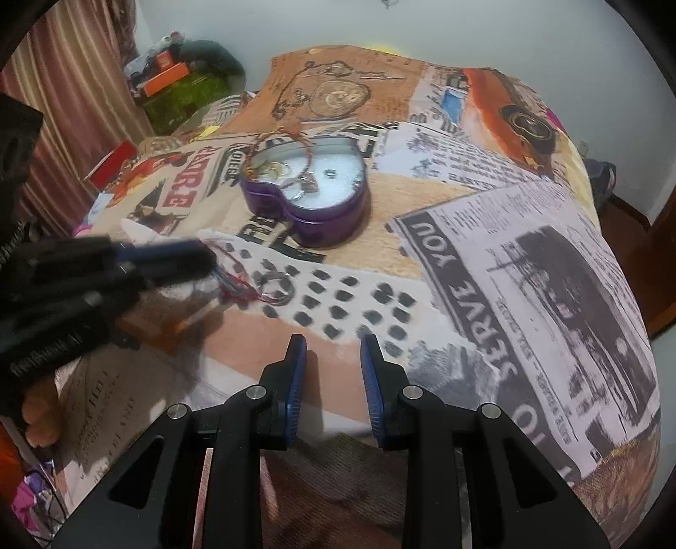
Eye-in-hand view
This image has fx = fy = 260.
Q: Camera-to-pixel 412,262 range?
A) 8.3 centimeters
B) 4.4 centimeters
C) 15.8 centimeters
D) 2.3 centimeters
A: C
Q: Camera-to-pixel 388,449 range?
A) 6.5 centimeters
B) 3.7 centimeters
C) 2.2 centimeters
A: A
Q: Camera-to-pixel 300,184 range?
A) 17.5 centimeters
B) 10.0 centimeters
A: A
